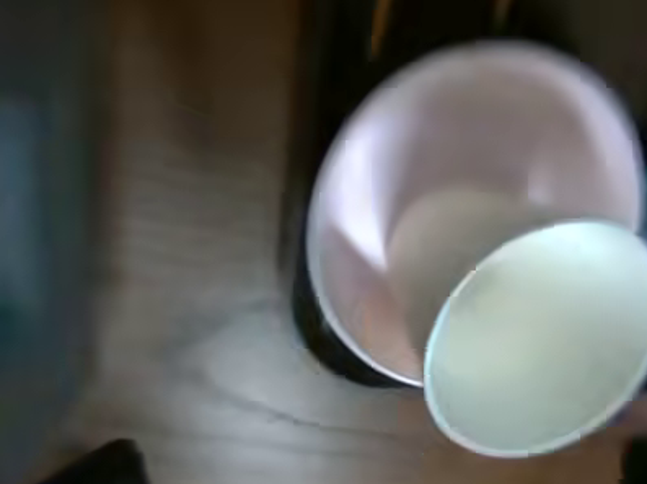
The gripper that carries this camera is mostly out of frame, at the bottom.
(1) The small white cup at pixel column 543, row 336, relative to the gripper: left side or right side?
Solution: right
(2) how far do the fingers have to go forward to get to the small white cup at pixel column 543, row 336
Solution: 0.052 m
